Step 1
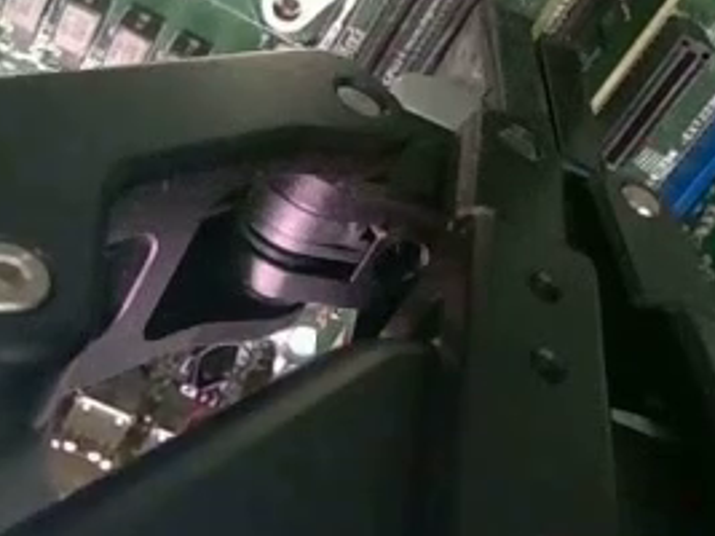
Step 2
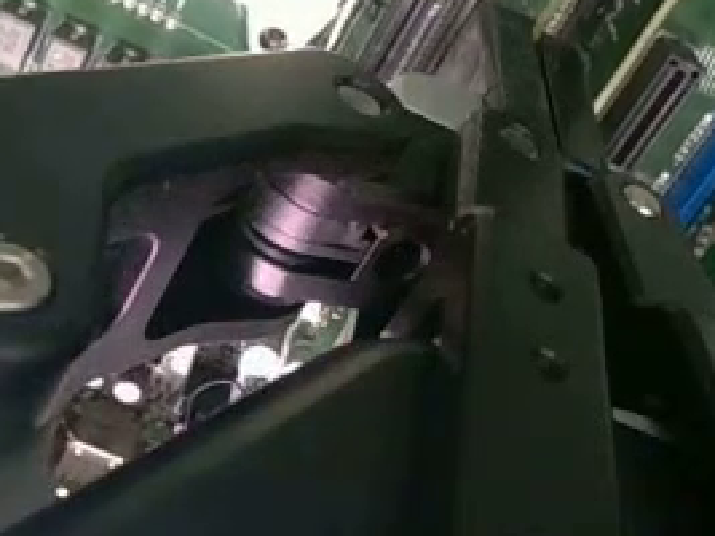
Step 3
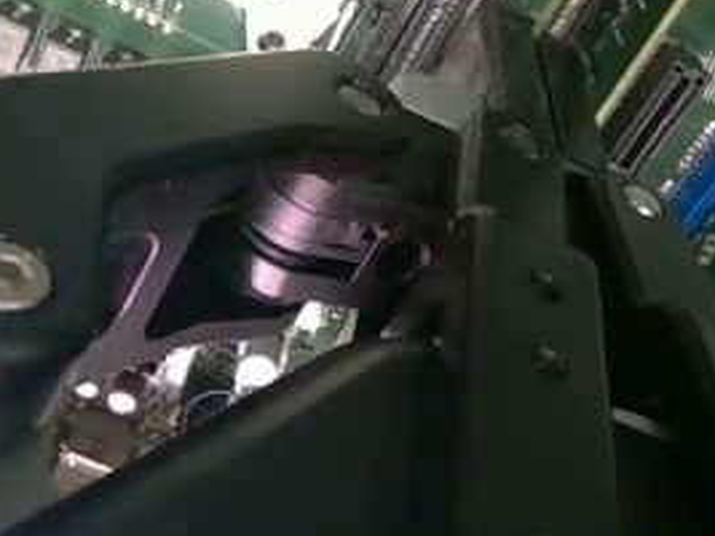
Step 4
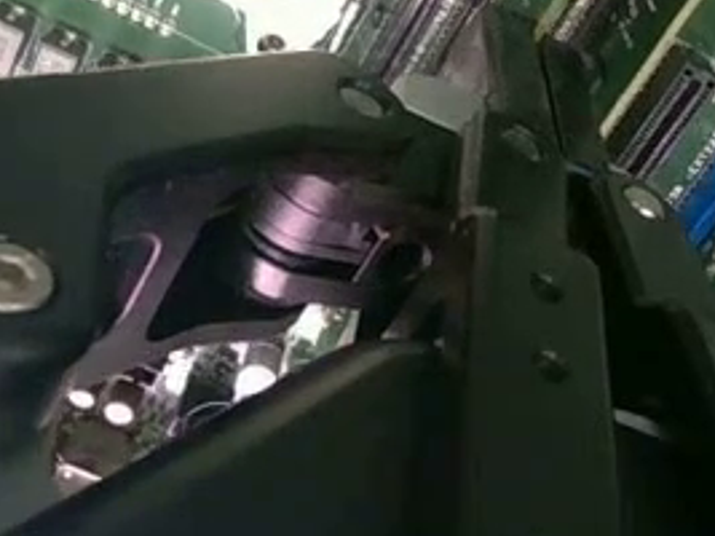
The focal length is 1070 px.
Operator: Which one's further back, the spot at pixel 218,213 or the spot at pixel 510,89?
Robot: spot at pixel 510,89
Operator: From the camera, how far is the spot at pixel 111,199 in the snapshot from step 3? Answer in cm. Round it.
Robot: 9
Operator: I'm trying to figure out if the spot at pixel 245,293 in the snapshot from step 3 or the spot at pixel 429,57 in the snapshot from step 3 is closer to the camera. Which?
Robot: spot at pixel 245,293 in the snapshot from step 3
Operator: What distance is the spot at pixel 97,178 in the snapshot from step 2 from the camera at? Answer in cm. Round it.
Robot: 9
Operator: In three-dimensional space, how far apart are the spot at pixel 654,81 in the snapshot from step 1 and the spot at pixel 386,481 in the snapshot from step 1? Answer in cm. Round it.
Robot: 13
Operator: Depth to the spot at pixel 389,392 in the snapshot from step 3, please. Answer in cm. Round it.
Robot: 9
